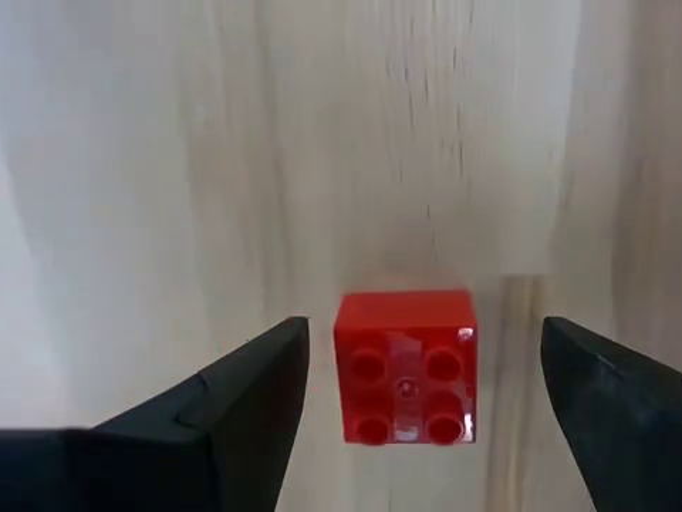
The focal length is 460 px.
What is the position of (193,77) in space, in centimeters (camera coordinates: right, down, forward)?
(-3.3, -4.0, 10.8)

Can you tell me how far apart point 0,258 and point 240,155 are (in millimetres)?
73

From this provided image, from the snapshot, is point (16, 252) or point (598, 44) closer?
point (598, 44)

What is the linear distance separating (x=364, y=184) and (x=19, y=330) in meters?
0.11

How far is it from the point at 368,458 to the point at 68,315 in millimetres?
93

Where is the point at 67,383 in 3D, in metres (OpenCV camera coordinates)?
(-0.079, 0.037, 0.140)

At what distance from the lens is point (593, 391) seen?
0.08 meters

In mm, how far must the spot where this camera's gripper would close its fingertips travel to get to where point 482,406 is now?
31

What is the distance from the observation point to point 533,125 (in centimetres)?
9.9

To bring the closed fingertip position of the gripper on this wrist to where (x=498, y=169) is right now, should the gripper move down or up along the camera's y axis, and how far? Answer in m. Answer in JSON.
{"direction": "up", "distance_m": 0.040}

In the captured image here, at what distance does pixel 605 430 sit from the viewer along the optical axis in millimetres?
76

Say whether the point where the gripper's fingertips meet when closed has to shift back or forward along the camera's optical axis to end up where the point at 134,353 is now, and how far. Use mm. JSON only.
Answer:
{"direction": "forward", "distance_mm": 26}

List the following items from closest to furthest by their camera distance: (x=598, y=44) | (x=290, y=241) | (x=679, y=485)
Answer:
(x=679, y=485) < (x=598, y=44) < (x=290, y=241)

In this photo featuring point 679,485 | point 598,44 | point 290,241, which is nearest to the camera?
point 679,485

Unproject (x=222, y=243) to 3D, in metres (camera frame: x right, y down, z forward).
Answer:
(-0.029, -0.003, 0.120)

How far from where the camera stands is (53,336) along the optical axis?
0.14 metres

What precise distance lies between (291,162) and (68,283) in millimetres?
70

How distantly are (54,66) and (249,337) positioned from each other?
0.08m

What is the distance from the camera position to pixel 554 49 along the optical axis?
0.09 metres

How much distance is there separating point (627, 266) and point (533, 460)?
61mm

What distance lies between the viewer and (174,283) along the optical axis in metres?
0.12

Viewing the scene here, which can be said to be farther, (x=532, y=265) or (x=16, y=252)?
(x=16, y=252)

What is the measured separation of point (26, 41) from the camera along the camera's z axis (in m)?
0.11

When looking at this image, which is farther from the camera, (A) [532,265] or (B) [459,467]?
(B) [459,467]

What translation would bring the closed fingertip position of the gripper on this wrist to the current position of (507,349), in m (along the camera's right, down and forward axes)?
(0.022, 0.004, 0.009)

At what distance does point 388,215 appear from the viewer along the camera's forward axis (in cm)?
11.1

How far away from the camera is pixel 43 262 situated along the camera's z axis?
0.13m
